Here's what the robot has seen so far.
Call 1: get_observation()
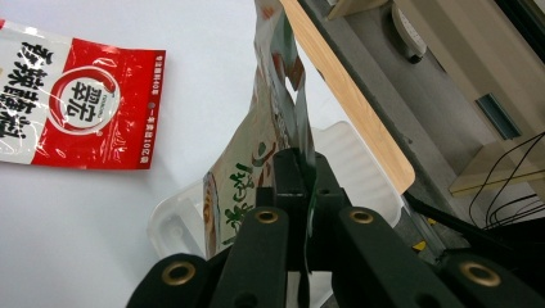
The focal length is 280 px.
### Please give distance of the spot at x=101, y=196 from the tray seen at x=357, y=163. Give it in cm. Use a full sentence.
A string stretched from the spot at x=101, y=196 to the tray seen at x=357, y=163 would measure 28 cm.

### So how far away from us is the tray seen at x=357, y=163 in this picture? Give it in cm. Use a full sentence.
The picture puts the tray seen at x=357, y=163 at a depth of 33 cm.

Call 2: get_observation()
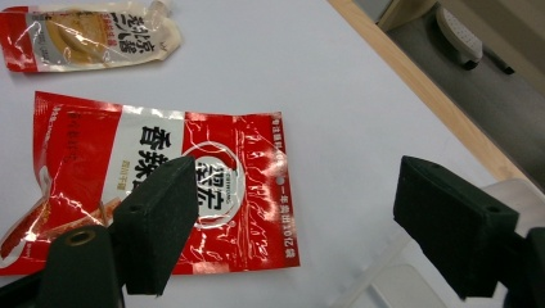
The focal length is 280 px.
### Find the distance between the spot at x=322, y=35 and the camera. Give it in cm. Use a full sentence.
From where the picture was taken, the spot at x=322, y=35 is about 41 cm away.

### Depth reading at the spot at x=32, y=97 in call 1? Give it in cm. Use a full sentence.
The spot at x=32, y=97 in call 1 has a depth from the camera of 27 cm.

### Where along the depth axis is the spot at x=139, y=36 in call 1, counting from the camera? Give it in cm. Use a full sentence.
The spot at x=139, y=36 in call 1 is at a depth of 35 cm.

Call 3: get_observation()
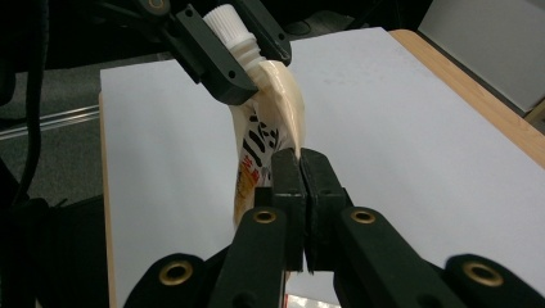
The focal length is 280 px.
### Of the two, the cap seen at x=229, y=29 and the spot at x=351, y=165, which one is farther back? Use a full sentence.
Out of the cap seen at x=229, y=29 and the spot at x=351, y=165, the one further from the camera is the spot at x=351, y=165.

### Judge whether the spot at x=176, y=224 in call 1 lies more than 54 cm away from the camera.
no

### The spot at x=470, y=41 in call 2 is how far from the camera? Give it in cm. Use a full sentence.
The range from the camera to the spot at x=470, y=41 in call 2 is 155 cm.

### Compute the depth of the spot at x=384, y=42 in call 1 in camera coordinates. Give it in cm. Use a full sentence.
The z-distance from the camera to the spot at x=384, y=42 in call 1 is 169 cm.

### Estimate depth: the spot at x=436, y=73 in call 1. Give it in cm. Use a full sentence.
From where the picture was taken, the spot at x=436, y=73 in call 1 is about 181 cm away.

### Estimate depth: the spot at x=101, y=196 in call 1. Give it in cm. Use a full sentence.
Measured from the camera, the spot at x=101, y=196 in call 1 is 27 cm away.

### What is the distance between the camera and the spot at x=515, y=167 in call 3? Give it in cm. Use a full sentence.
Along the camera's viewing axis, the spot at x=515, y=167 in call 3 is 35 cm out.

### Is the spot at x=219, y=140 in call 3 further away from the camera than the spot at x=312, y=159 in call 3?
yes

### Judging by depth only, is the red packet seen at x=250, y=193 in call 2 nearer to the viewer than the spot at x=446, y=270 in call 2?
no

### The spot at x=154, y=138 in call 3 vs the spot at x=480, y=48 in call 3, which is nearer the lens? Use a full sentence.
Of the spot at x=154, y=138 in call 3 and the spot at x=480, y=48 in call 3, nearest the camera position is the spot at x=154, y=138 in call 3.

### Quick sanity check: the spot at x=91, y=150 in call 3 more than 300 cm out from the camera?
no

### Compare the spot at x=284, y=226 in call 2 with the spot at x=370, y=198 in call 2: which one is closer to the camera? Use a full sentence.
The nearer to the camera, of the spot at x=284, y=226 in call 2 and the spot at x=370, y=198 in call 2, is the spot at x=284, y=226 in call 2.

